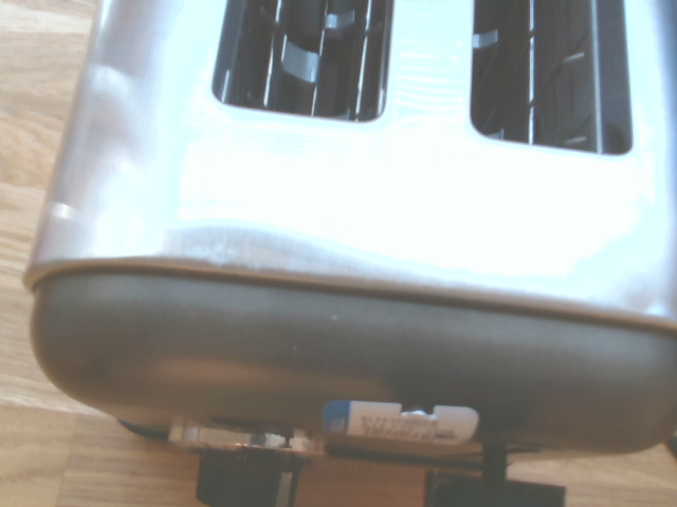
measured depth of the small blue-and-white label = 13.3 cm.
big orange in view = No.
